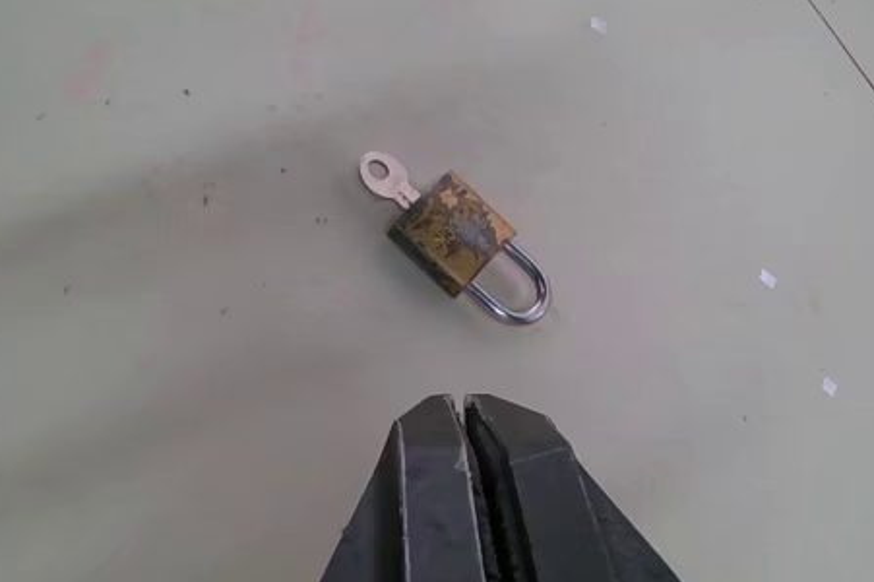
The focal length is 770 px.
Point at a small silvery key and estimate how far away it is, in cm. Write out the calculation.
Position in the image: (386, 179)
Endpoints: (363, 155), (411, 203)
Span in pixels = √((411 - 363)² + (203 - 155)²) = 68 px
Physical span ≈ 1.6 cm
Distance = focal length × physical span / span in pixels = 770 × 1.6 / 68 = 18.1 cm
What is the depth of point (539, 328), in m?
0.182
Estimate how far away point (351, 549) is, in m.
0.067
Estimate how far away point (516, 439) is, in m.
0.077
